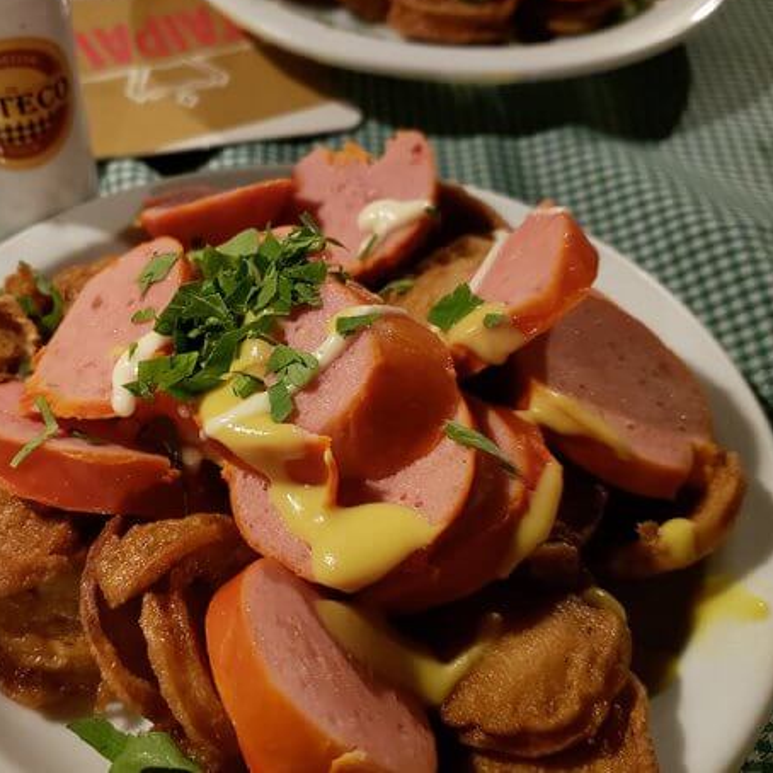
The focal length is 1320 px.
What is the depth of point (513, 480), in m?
0.259
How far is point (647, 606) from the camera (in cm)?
28.1
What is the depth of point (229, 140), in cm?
45.1
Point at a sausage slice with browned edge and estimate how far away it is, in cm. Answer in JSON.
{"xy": [400, 487], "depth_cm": 26.2}
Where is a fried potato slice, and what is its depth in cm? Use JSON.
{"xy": [542, 676], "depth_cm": 24.6}
